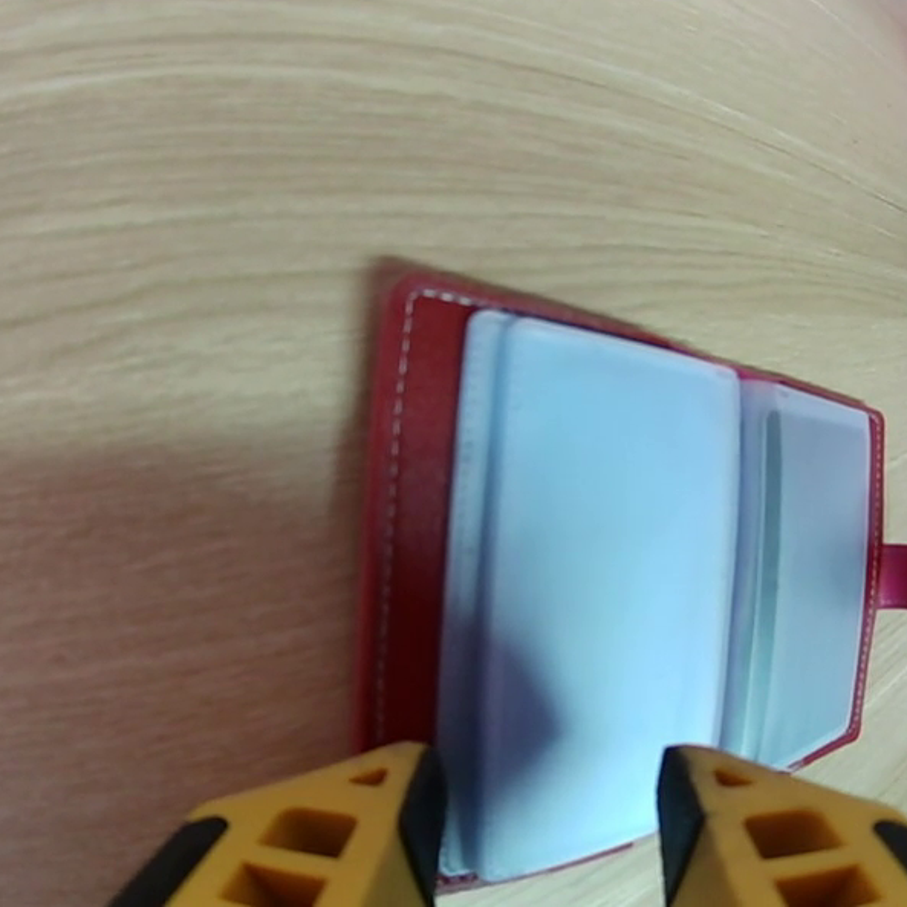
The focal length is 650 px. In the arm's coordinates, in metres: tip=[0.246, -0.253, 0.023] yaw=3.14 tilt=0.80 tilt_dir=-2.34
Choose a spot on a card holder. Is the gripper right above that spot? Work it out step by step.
Card holder: pixel (445, 656)
Spot straight below the gripper: (524, 755)
Offset right in the picture: about -0.012 m
Offset up in the picture: about 0.018 m
Picture right, in the arm's axes = (cos(yaw), sin(yaw)) = (cos(3.14), sin(3.14)) = (-1.000, 0.002)
Picture up, in the arm's axes = (-sin(yaw), cos(yaw)) = (-0.002, -1.000)
Move = offset right * picture right + offset up * picture up = -0.012 * (-1.000, 0.002) + 0.018 * (-0.002, -1.000) = (0.012, -0.018) m
Target = tip + move = (0.246, -0.253) + (0.012, -0.018) = (0.258, -0.271) m
Length of the move = sqrt(0.012^2 + (-0.018)^2) = 0.022 m
Lined up (within 0.02 m)? 0.022 >= 0.02, so no
